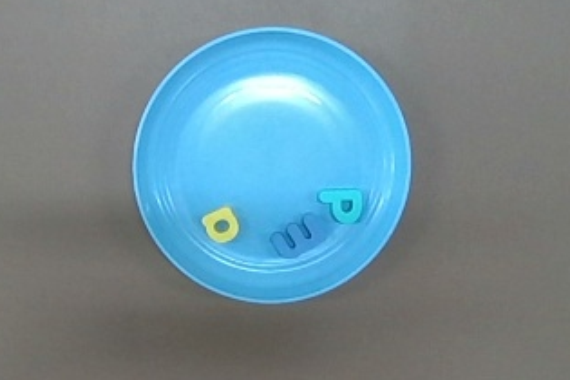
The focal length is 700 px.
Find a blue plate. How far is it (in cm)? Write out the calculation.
Pixel: (272, 147)
Edge pixels: (134, 165), (409, 165)
Size in pixels = 409 − 134 = 275 px
Real size ≈ 19.6 cm
Depth = focal length × real size ÷ size in pixels = 700 × 19.6 ÷ 275 = 49.9 cm
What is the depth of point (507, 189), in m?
0.522
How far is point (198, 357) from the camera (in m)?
0.552
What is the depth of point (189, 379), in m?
0.556
